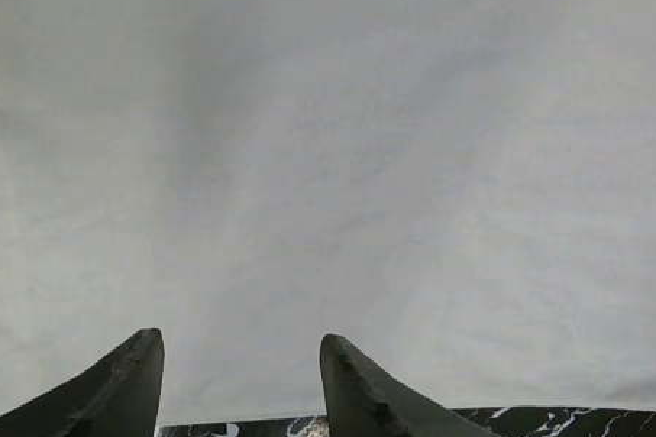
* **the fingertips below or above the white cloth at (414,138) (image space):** below
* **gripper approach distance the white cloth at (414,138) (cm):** 10.4
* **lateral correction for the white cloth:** right
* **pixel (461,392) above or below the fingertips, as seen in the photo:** below
